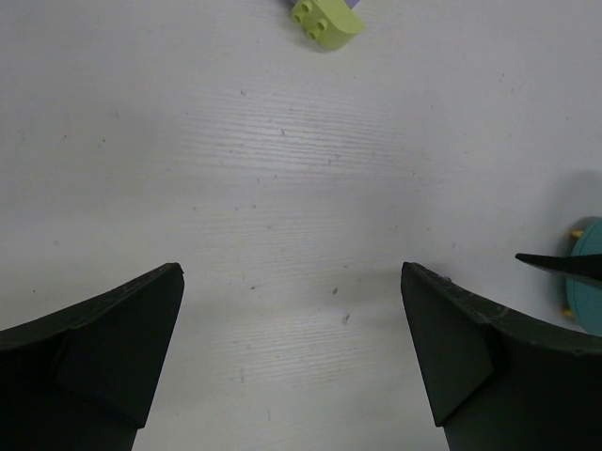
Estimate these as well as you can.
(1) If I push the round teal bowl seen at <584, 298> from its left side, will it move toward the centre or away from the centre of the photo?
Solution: Away from the centre
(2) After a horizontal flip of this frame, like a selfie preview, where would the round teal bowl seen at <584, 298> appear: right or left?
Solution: Left
